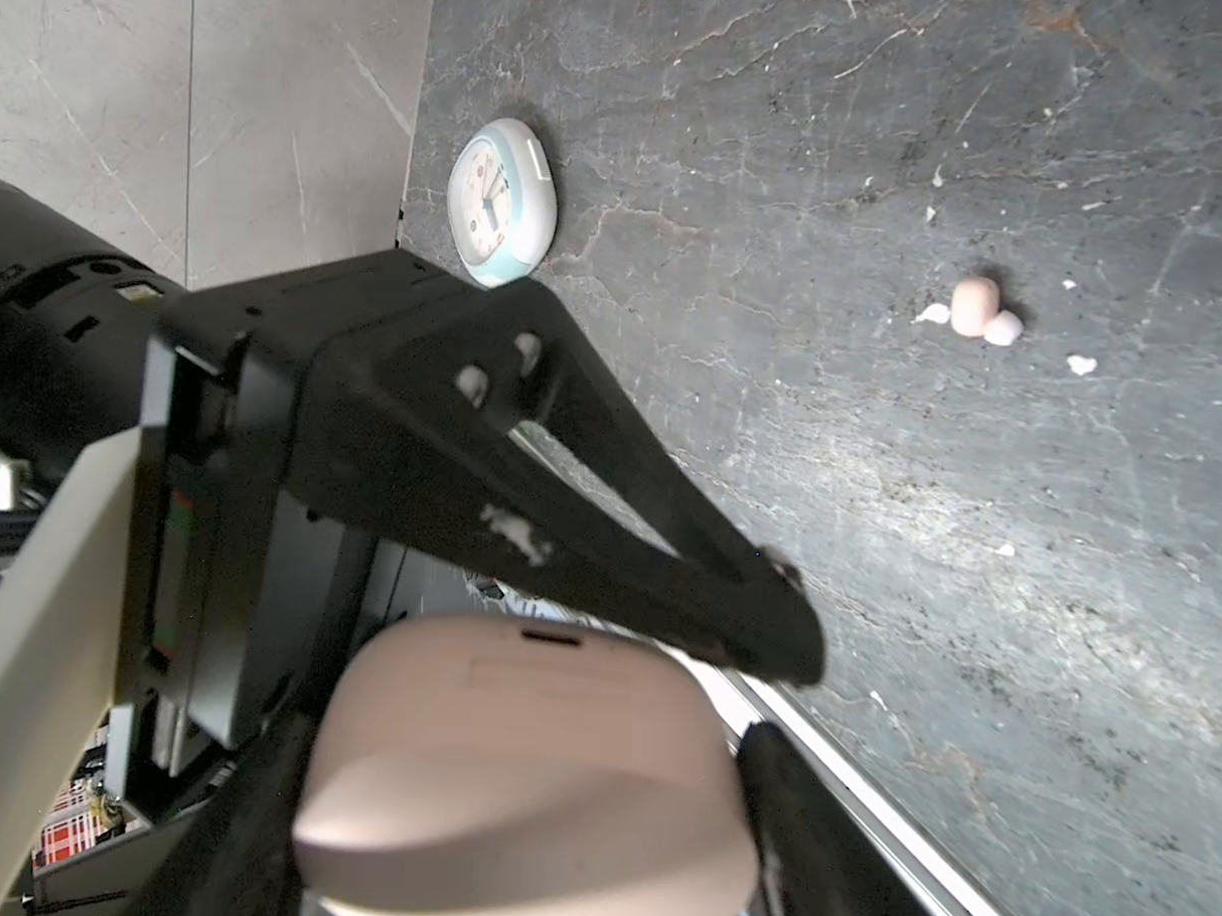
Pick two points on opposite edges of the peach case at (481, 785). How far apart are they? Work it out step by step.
Physical span ≈ 5.4 cm
Opposite edges: (310, 758), (749, 829)
Span in pixels = √((749 − 310)² + (829 − 758)²) = 445 px
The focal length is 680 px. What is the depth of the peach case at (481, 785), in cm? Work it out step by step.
Distance from the camera = focal length × physical span / span in pixels = 680 × 5.4 / 445 = 8.3 cm
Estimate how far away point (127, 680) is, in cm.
11.2
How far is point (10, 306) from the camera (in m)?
0.141
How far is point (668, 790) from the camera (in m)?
0.081
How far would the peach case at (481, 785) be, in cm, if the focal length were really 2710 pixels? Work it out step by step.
Distance from the camera = focal length × physical span / span in pixels = 2710 × 5.4 / 445 = 32.9 cm
